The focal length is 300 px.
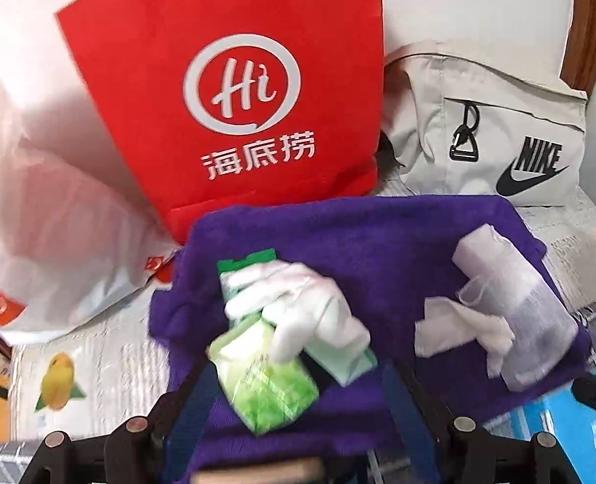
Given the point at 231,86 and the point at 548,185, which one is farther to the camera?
the point at 548,185

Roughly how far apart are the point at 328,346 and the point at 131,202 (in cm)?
23.9

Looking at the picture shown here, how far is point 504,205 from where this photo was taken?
272 mm

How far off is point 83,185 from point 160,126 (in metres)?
0.090

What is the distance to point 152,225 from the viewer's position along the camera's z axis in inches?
12.01

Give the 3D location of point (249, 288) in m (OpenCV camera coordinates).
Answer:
(-0.035, 0.033, 0.216)

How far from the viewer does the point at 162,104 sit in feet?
0.644

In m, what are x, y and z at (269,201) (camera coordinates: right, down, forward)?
(-0.027, -0.040, 0.292)

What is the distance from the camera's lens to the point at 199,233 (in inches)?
10.85

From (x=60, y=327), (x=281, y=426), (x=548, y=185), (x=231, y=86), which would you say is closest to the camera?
(x=281, y=426)

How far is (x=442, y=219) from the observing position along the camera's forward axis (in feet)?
0.927

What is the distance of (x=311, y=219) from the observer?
285 millimetres

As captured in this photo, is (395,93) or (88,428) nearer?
(88,428)

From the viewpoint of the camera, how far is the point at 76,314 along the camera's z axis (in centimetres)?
22.8

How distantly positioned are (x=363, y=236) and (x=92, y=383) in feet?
0.995

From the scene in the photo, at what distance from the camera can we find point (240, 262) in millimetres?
279

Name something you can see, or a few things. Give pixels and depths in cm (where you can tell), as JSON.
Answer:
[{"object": "purple towel", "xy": [355, 239], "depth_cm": 29.0}, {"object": "white plastic bag", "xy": [23, 219]}, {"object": "red paper bag", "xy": [246, 91], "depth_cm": 20.5}, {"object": "white glove", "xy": [300, 303], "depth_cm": 18.7}]

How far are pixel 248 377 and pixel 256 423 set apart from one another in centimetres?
3.2
